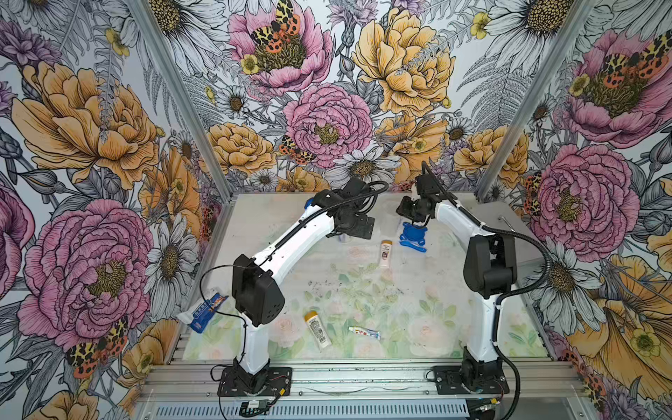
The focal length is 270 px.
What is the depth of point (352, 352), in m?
0.81
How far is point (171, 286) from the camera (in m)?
0.88
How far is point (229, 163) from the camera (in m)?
1.15
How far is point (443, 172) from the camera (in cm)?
119.4
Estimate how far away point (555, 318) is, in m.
0.84
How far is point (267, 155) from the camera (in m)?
1.12
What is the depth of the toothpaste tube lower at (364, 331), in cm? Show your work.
Actual span ≈ 10.4 cm
Endpoints: (348, 327), (381, 335)
Span in the image = √((381 - 348)² + (335 - 327)²) = 34 px
Distance from the camera = focal length × actual span / span in the image = 270 × 10.4 / 34 = 82.6 cm
